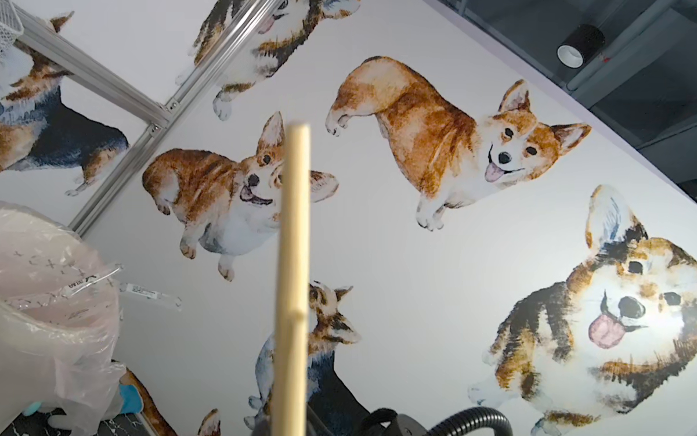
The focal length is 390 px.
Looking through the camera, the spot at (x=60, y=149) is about twenty-six inches away.
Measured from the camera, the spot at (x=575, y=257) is twenty-eight inches away.
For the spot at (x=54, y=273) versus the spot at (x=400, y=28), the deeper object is the spot at (x=400, y=28).
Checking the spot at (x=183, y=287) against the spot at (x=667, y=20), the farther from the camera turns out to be the spot at (x=667, y=20).
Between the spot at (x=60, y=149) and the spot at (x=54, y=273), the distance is thirteen inches.
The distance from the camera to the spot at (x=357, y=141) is thirty-one inches.
